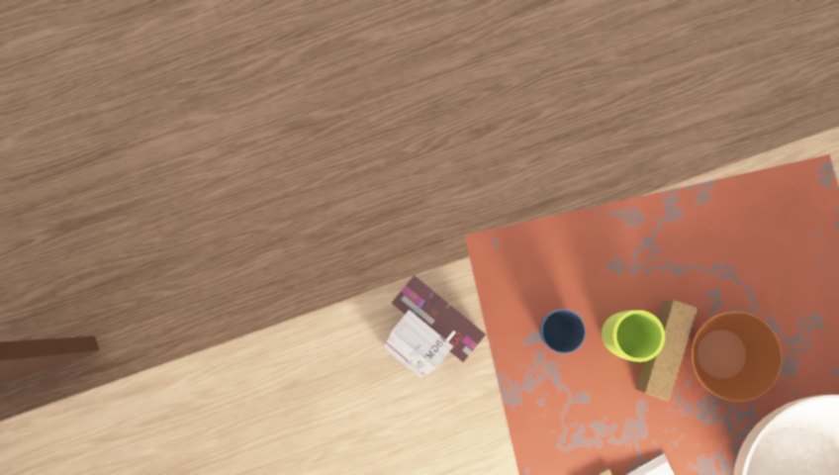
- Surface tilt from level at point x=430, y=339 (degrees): 10
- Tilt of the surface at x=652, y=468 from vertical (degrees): 81
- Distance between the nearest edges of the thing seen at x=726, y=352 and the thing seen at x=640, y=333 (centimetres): 4.1
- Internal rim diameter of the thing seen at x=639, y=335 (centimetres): 5.2
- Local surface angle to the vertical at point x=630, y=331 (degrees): 90
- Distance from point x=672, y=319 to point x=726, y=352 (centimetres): 9.6
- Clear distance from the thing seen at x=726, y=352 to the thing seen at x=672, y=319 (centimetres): 0.5
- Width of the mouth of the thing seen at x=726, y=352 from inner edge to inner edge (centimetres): 10.2
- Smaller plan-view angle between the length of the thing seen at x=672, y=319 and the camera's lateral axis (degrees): 71
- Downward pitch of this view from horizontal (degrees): 84
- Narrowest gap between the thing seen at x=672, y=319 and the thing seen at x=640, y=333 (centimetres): 0.6
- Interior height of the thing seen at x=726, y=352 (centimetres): 4.9
